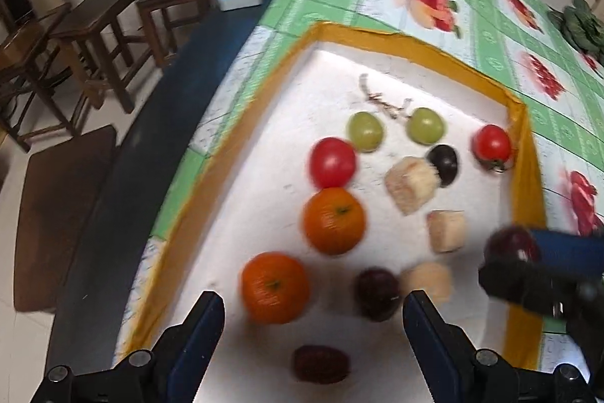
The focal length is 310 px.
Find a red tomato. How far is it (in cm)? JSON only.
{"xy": [332, 162], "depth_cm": 17.0}
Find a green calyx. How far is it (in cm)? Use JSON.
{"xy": [498, 165], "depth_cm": 20.2}
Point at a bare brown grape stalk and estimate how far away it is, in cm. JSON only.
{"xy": [377, 99], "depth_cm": 22.4}
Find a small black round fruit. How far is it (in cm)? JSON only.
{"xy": [444, 163], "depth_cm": 18.9}
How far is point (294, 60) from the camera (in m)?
0.202
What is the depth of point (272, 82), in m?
0.180
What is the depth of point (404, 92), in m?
0.232
